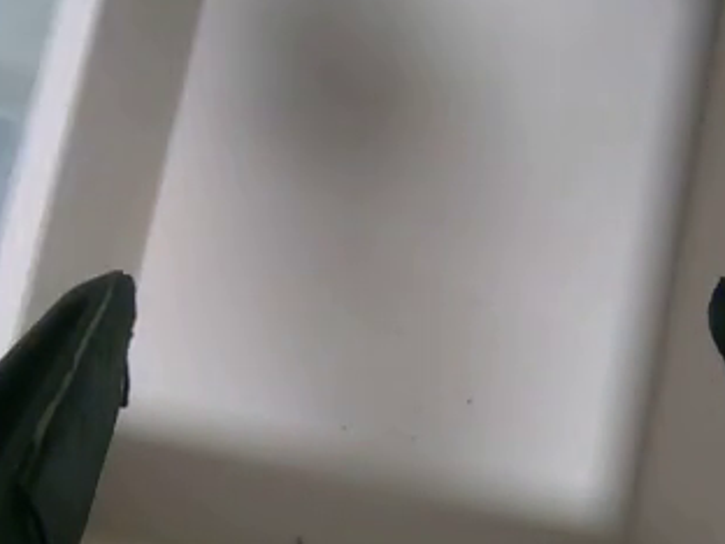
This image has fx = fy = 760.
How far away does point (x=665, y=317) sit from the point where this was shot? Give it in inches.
17.1
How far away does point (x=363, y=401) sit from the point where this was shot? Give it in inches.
17.1
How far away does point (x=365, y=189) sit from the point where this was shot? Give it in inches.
17.8
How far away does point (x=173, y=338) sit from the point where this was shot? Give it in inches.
17.5
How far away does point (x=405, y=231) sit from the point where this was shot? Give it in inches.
17.7
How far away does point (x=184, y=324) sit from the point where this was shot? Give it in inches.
17.5
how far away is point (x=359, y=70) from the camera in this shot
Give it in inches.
18.2
